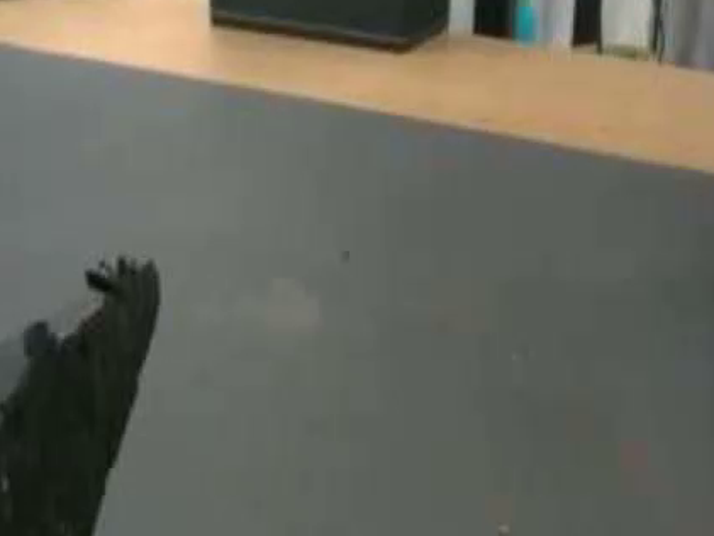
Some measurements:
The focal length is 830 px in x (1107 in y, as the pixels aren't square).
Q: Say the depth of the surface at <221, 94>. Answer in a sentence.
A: Its depth is about 637 mm.
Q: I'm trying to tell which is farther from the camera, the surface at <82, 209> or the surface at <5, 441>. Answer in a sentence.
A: The surface at <82, 209> is further away.
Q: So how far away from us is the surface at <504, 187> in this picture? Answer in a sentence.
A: I'd estimate 497 mm.
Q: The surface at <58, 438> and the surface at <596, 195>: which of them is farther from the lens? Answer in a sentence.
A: The surface at <596, 195> lies farther out.
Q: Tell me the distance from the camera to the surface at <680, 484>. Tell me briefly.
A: Approximately 282 mm.
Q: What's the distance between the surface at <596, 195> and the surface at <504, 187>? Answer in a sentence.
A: I'd say 55 mm.
